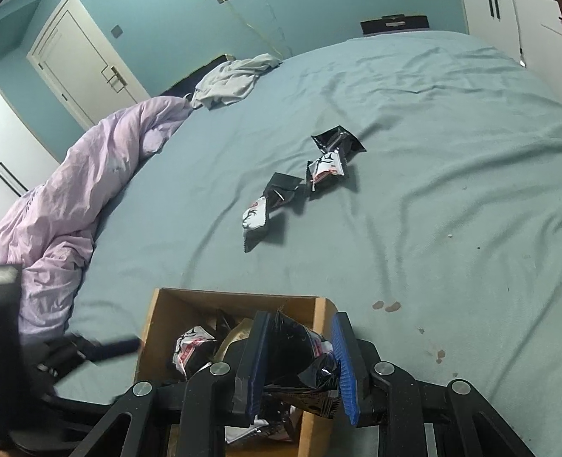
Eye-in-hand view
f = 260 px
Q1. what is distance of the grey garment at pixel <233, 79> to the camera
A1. The distance between the lens and the grey garment at pixel <233, 79> is 83.2 centimeters.

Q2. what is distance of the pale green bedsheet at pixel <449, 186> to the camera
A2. The distance between the lens and the pale green bedsheet at pixel <449, 186> is 25.1 centimeters.

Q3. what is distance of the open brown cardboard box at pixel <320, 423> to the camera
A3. The distance between the lens and the open brown cardboard box at pixel <320, 423> is 14.0 centimeters.

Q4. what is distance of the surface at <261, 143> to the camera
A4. The distance between the lens and the surface at <261, 143> is 47.9 centimeters.

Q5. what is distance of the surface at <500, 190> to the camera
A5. The distance between the lens and the surface at <500, 190> is 21.7 centimeters.

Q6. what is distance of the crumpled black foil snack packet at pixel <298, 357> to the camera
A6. The distance between the lens and the crumpled black foil snack packet at pixel <298, 357> is 9.8 centimeters.

